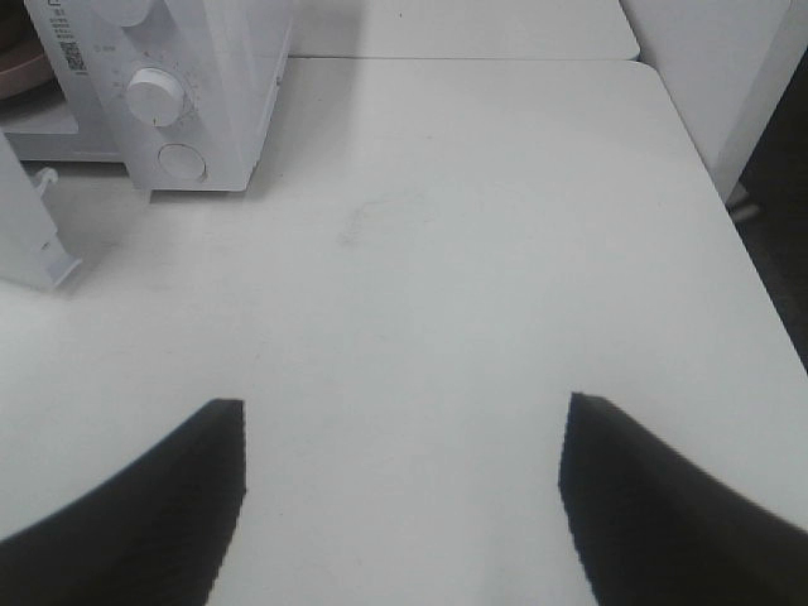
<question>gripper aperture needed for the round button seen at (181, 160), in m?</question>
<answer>0.035</answer>
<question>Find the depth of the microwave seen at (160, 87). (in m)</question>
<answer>0.438</answer>
